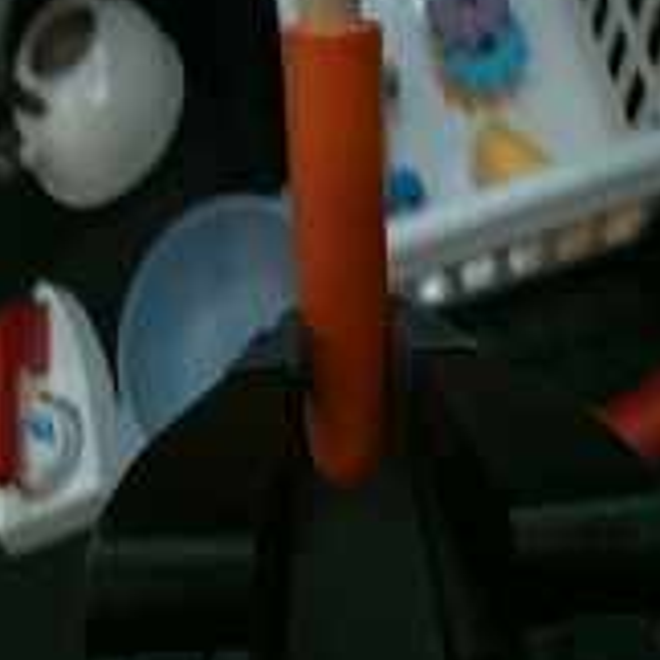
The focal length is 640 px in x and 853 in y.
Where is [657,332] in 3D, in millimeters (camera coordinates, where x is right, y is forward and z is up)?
(171, 338, 0)

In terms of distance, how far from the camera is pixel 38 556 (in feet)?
1.23

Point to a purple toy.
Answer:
[466, 18]

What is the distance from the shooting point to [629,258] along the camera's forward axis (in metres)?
0.35

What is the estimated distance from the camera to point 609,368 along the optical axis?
1.107 ft

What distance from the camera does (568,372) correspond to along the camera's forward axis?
0.34 m

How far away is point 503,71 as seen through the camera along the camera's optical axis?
1.266ft

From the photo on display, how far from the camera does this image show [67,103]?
0.40 metres

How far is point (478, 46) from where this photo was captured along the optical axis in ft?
1.29

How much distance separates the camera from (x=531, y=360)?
34.9 centimetres

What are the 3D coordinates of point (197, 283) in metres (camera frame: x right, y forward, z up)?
(-0.079, 0.380, 0.021)
